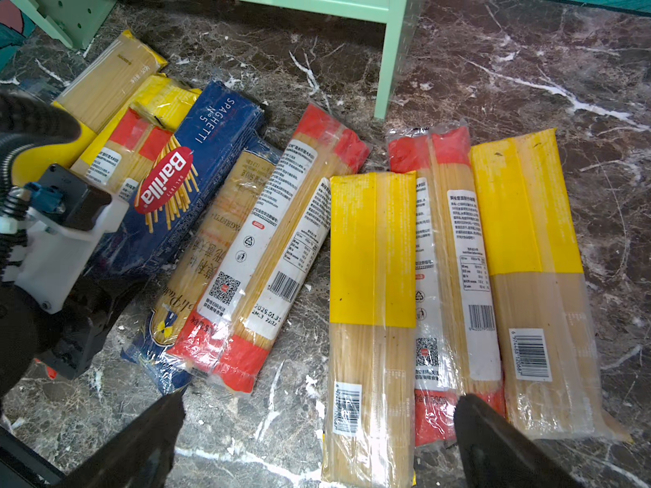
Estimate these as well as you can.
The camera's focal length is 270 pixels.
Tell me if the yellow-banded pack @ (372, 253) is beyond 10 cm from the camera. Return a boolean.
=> true
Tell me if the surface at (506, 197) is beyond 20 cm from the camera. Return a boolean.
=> true
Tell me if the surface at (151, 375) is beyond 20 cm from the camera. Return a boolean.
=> true
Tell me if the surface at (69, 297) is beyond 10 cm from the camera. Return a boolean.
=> true
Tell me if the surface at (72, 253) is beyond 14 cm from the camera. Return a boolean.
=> true
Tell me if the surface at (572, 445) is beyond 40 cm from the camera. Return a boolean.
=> false
